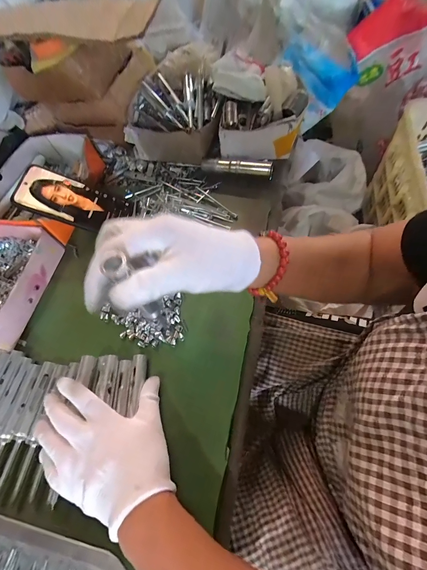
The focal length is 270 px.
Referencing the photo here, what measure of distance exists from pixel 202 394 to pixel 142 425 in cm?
7.5

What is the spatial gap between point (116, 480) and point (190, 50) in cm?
63.0

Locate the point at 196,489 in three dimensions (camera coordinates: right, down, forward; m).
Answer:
(-0.017, 0.204, 0.266)

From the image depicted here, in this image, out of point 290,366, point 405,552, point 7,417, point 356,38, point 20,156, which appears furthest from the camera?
point 356,38

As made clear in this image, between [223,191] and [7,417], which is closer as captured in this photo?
[7,417]

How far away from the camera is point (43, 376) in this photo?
340mm

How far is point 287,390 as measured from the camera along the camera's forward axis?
1.494 feet

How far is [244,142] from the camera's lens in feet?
1.443

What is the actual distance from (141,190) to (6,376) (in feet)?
1.118

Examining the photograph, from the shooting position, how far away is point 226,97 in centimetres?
43.8

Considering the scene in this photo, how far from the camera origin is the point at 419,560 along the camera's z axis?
15.4 centimetres

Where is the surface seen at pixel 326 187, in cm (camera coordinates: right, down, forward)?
(33.4, -28.9, 78.6)

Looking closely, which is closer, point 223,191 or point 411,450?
point 411,450

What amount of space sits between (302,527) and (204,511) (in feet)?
0.608

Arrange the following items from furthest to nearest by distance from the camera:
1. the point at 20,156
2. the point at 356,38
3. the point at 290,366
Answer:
1. the point at 356,38
2. the point at 20,156
3. the point at 290,366

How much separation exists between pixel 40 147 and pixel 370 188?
0.814m

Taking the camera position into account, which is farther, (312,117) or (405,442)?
(312,117)

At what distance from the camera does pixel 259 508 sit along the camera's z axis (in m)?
0.373

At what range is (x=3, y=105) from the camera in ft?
1.476

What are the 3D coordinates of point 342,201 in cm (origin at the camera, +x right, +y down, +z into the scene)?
(38.2, -24.6, 78.6)

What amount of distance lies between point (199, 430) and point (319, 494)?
8.55 inches

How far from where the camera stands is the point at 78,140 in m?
0.472

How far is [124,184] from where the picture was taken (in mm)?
487
